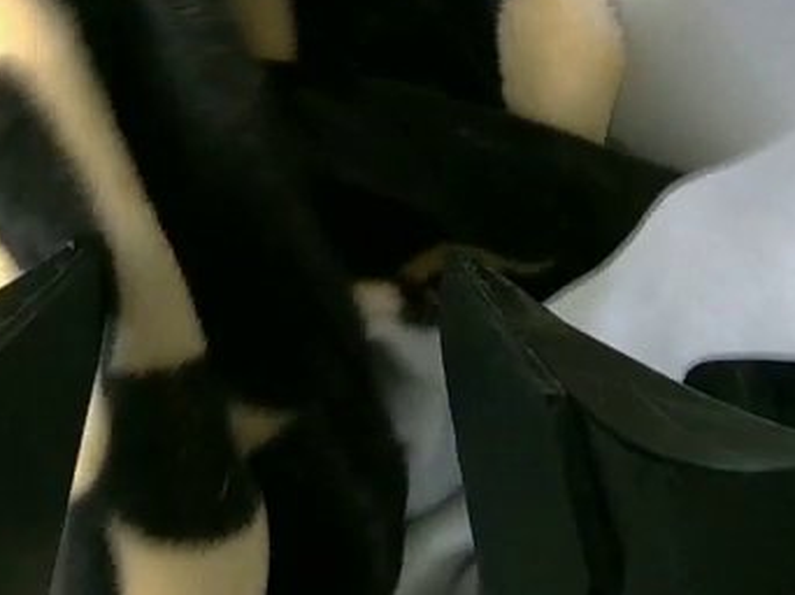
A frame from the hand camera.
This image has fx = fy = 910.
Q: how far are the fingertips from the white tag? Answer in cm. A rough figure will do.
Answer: 8 centimeters
